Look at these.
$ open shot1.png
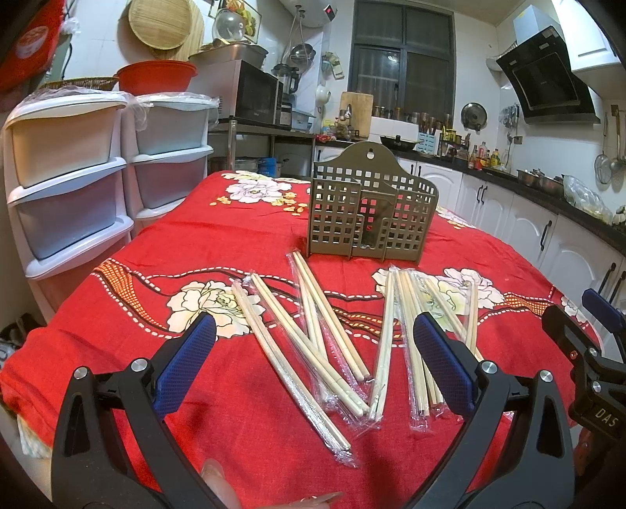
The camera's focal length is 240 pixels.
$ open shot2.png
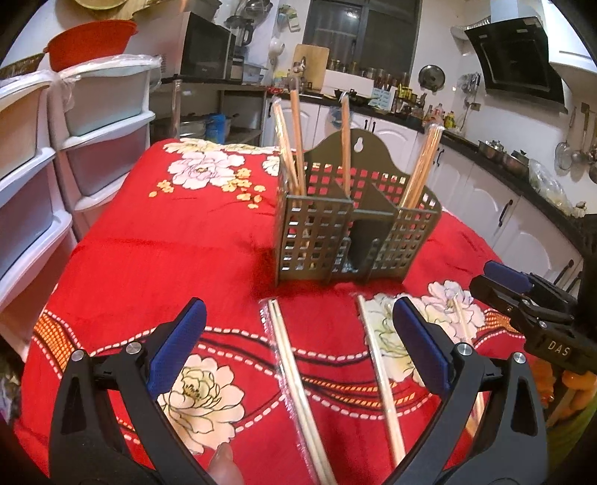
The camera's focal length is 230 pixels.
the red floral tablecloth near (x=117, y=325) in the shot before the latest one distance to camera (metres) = 0.161
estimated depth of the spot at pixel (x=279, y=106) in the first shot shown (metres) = 1.148
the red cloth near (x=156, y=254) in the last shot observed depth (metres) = 0.242
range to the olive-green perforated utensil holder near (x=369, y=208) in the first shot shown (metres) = 0.318
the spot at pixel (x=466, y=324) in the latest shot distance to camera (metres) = 0.227
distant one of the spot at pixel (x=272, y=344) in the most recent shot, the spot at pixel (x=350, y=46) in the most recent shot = spot at pixel (x=350, y=46) in the most recent shot
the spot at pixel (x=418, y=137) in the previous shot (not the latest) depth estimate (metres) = 2.053
